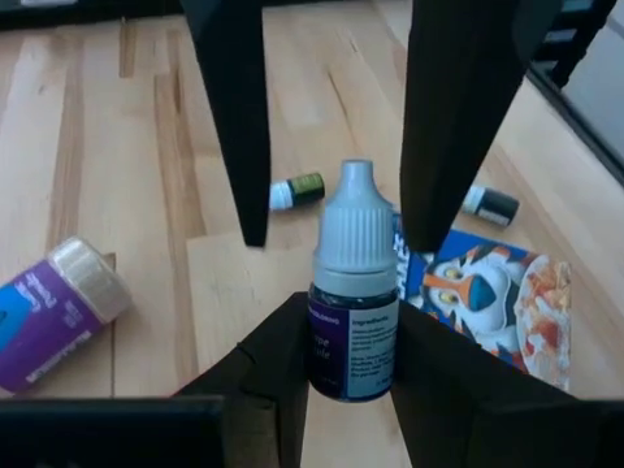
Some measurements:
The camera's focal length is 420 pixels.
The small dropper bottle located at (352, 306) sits 8.1 centimetres from the camera.
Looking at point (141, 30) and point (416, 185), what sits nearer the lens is point (416, 185).
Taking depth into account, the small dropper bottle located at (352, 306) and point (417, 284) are 14.2 centimetres apart.
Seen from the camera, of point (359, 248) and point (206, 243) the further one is point (206, 243).
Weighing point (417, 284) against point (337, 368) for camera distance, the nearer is point (337, 368).
